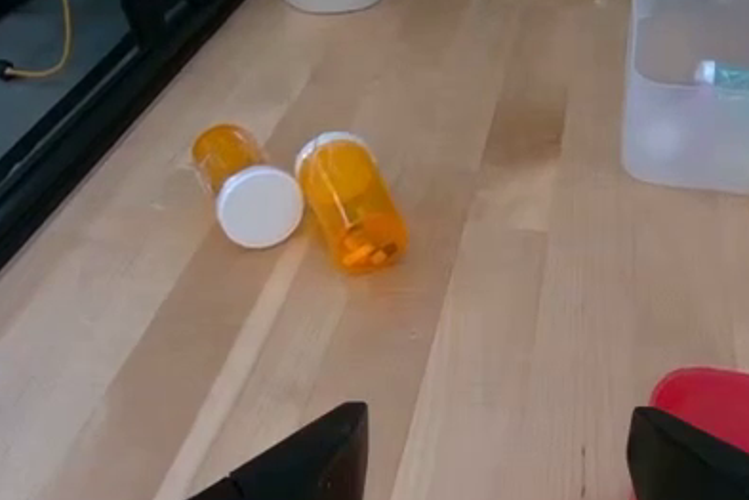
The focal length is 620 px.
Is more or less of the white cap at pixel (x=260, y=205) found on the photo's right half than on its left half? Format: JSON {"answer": "less"}
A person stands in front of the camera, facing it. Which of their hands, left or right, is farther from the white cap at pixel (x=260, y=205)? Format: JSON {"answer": "left"}
